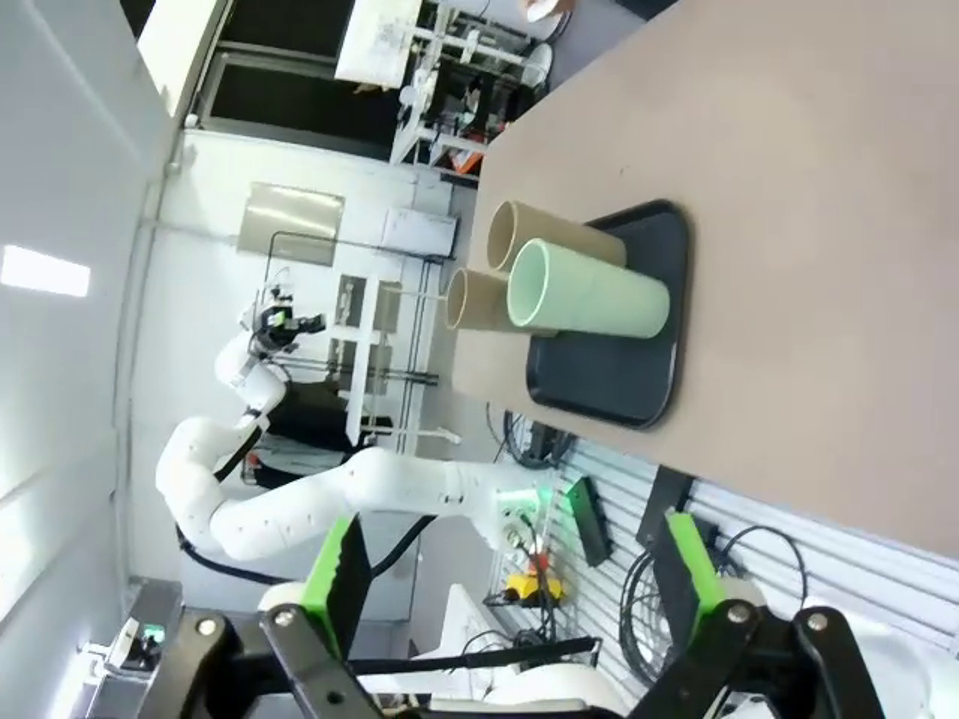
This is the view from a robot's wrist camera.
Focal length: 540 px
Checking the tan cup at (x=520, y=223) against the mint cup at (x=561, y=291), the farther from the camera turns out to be the tan cup.
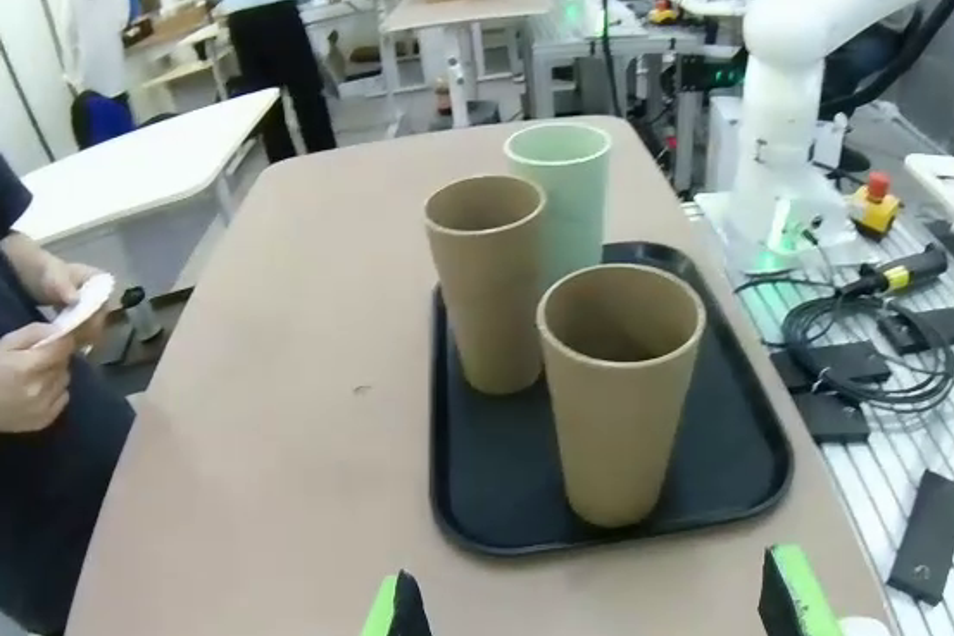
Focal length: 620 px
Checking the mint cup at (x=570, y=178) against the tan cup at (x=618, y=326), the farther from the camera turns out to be the mint cup.
